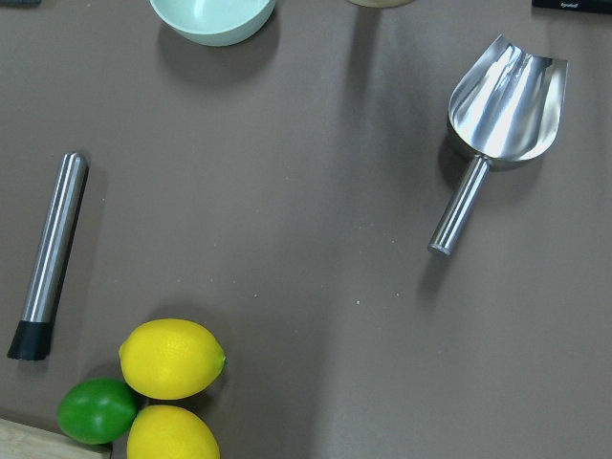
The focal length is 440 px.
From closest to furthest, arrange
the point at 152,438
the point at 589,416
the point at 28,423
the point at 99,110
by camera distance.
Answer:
the point at 152,438 < the point at 589,416 < the point at 28,423 < the point at 99,110

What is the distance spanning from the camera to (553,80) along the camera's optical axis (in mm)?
412

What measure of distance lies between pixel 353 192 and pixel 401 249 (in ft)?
0.234

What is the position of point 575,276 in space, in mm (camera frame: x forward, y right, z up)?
(398, 242, -44)

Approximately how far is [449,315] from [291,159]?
0.697 feet

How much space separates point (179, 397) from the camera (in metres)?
0.371

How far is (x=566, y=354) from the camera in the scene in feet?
1.267

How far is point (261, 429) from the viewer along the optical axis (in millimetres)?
398

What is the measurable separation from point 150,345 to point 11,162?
0.904ft

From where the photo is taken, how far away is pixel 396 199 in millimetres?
427

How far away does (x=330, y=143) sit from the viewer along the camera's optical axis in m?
0.444

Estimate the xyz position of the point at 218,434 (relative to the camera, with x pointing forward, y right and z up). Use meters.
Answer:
(0.400, -0.080, -0.187)

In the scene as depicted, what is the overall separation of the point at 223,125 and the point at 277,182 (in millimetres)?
86

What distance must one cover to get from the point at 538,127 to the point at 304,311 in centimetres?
26.9

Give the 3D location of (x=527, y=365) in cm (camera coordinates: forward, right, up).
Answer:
(38.7, 19.3, -12.1)

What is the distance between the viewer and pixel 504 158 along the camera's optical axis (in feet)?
1.254

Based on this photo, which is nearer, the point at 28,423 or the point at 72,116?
the point at 28,423

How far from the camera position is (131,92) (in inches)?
18.79

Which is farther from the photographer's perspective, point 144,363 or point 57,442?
point 57,442

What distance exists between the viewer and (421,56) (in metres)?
0.453

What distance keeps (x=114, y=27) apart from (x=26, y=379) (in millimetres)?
383

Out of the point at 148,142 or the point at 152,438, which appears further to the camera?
the point at 148,142

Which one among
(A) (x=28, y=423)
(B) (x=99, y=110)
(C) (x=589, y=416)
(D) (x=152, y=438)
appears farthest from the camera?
(B) (x=99, y=110)
